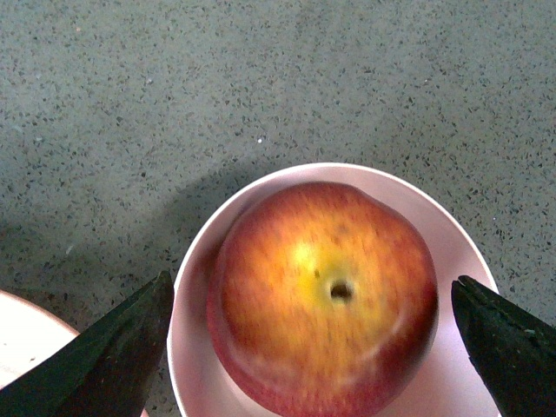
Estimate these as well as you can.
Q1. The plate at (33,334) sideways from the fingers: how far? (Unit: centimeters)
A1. Something like 9.7 cm to the left.

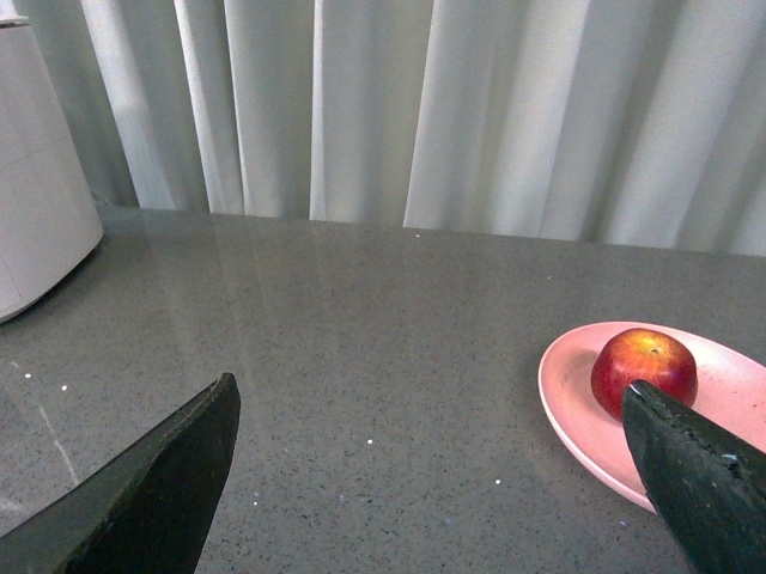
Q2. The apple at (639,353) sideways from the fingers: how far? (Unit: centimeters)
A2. Something like 19.5 cm to the right.

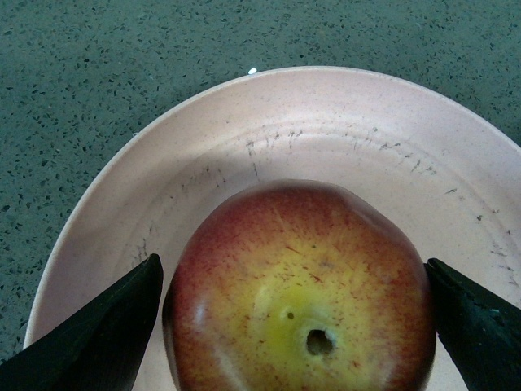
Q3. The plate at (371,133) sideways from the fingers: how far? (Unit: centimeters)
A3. Something like 4.7 cm to the right.

